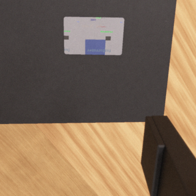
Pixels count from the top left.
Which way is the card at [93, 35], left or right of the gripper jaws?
right

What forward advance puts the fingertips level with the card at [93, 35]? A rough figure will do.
about 29 cm

